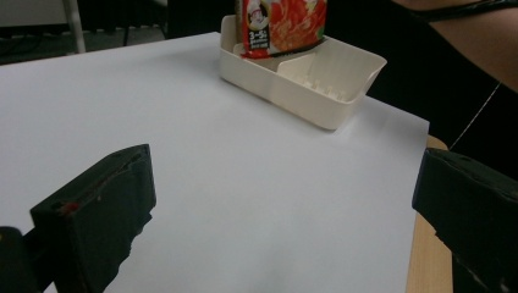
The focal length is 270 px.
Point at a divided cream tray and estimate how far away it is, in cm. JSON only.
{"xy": [318, 78], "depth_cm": 46.3}
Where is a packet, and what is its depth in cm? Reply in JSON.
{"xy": [281, 23], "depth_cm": 38.5}
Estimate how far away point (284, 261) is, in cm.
20.3
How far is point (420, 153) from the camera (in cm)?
38.5
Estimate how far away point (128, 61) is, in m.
0.41
